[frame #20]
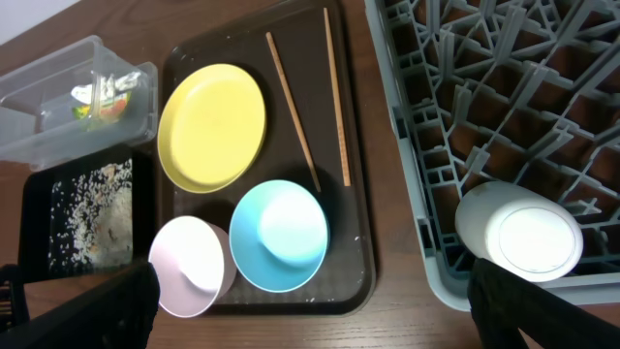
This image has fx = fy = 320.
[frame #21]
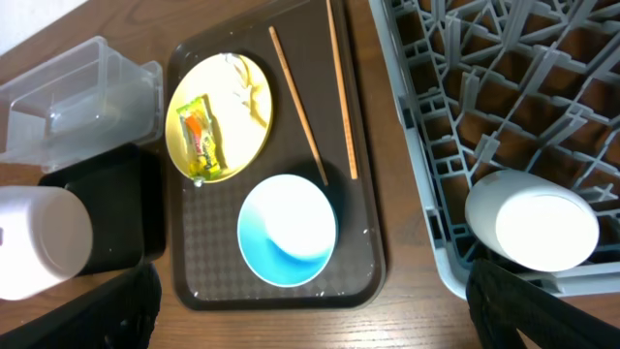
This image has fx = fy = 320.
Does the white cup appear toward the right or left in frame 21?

right

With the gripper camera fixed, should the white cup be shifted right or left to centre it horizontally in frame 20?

left

